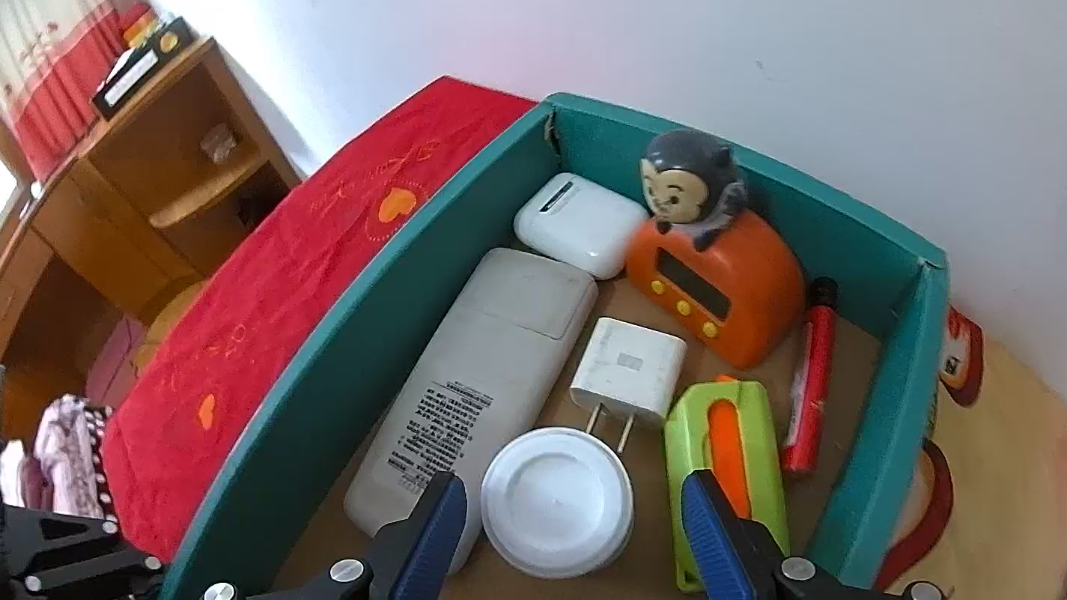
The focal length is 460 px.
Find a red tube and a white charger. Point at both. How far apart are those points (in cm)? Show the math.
Red tube: at (811, 391), depth ≈ 15.1 cm
White charger: at (629, 375), depth ≈ 16.0 cm
Gap across the image ≈ 6.6 cm
Depth gap = 16.0 − 15.1 = 0.9 cm
Straight-line distance = √(gap across the image² + depth gap²) = √(6.6² + 0.9²) = 6.7 cm
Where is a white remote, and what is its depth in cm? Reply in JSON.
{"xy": [487, 375], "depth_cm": 17.0}
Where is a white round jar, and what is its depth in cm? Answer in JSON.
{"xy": [558, 502], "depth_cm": 11.9}
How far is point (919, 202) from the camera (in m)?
0.157
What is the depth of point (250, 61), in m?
0.555
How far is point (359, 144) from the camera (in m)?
0.282
